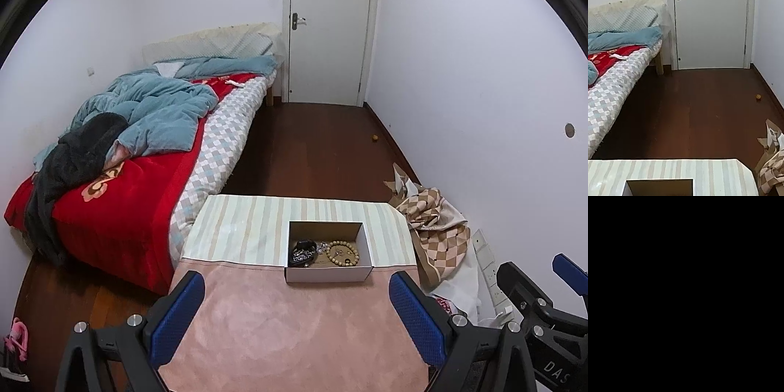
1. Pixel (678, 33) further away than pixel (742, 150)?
yes
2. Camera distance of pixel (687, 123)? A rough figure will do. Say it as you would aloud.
one hundred sixty centimetres
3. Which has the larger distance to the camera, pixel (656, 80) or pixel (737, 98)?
pixel (656, 80)
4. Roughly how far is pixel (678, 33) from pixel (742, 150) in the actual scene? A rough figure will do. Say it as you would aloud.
one hundred fifty-eight centimetres
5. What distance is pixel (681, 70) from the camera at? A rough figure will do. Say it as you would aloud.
two hundred sixty centimetres
